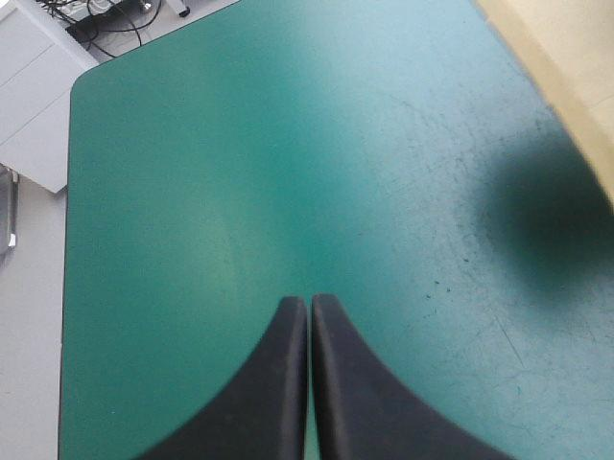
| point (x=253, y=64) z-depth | 55.4 cm |
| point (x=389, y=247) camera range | 41.3 cm |
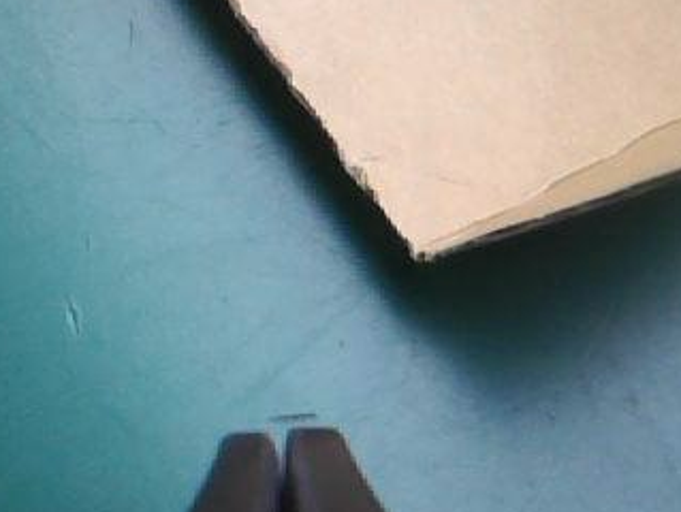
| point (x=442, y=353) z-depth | 22.3 cm |
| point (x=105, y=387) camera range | 21.9 cm |
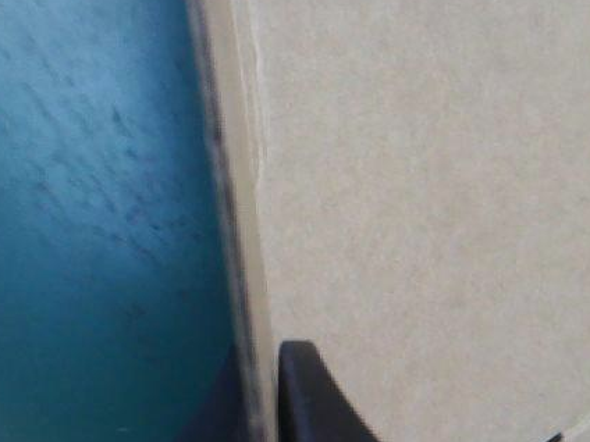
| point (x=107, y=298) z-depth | 26.7 cm |
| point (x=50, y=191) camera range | 26.5 cm |
